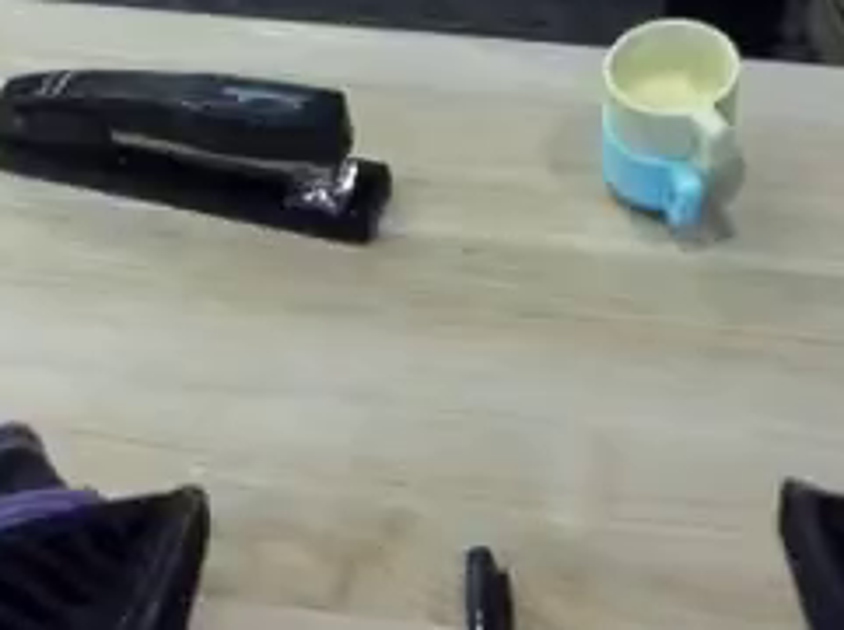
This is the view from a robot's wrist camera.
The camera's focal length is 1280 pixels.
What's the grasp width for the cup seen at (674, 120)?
2.3 inches, roughly.
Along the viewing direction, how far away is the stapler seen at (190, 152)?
Estimated at 22.0 inches.
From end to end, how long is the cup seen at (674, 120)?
My estimate is 3.4 inches.
